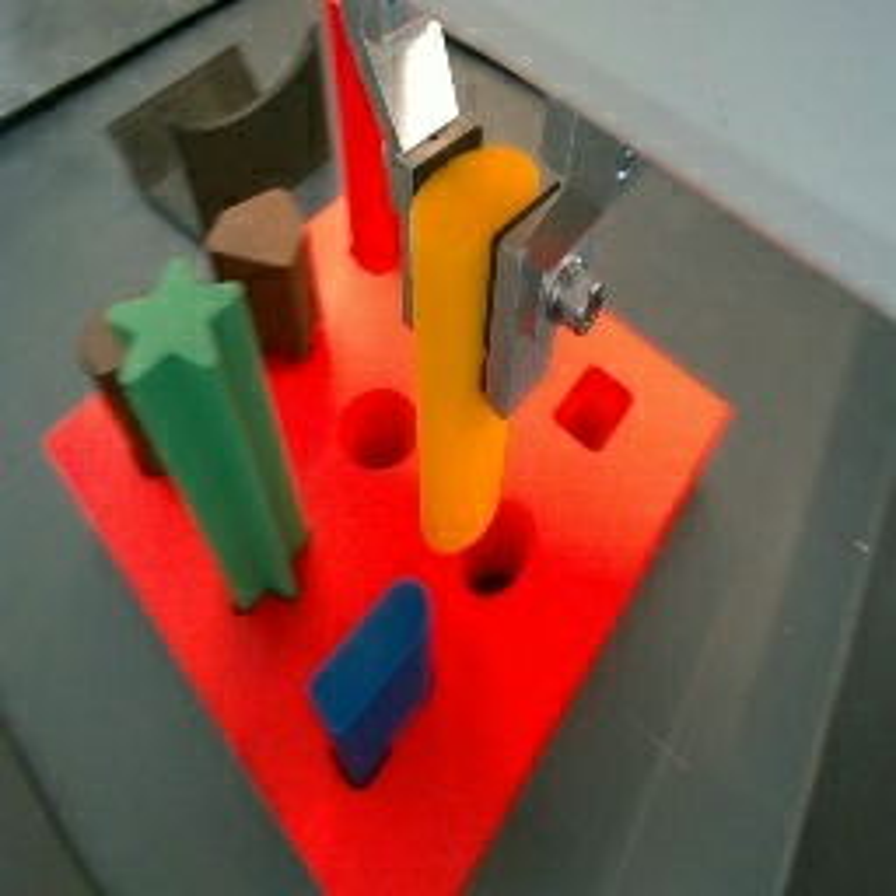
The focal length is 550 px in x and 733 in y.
> Planning a pinch grasp on the green star-topped post @ (190, 372): how wide is it, in meters? Leave out the unit.
0.036
> How far from the short blue block @ (372, 687) is the green star-topped post @ (190, 372), in meters? Leave out the unit.
0.079
